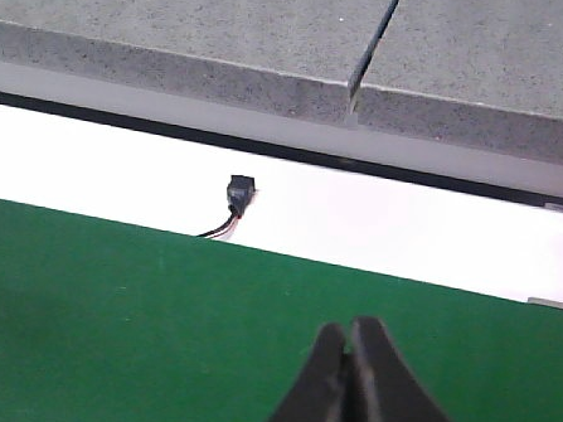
Right now, the green conveyor belt is 0.25 m from the gripper tips.
